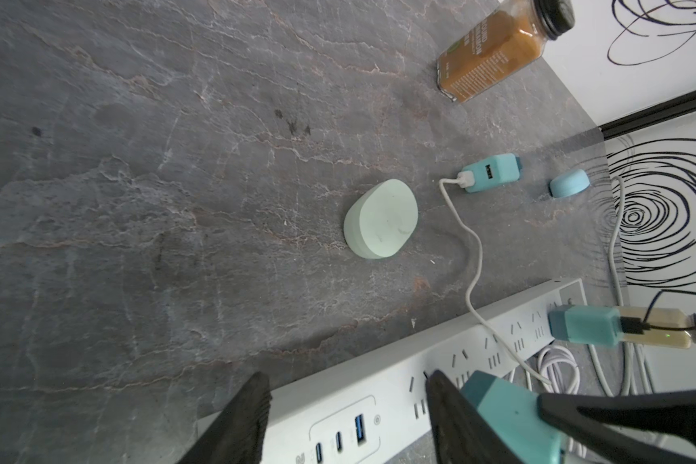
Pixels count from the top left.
If they were matching objects, which would take up fewer pixels in this wrist-camera shot, the power strip or the spare charger? -> the spare charger
Sorting items by how far they are from the camera, closest first, does the spare charger come after the power strip? -> yes
Seen from the wrist camera, if a straight sideways move brings the gripper against the spice jar, which side of the spice jar, right or left, gets touched? -> left
A person stands across from the camera looking straight at it. To that person, is the spice jar on the right or left side of the power strip? -> left
Which direction, left or right, do you sweep the spare charger to get it closer to the gripper, as the camera sees it? -> left
Would the spare charger have a smaller row number than the spice jar in an image array where row 0 is the top? -> no
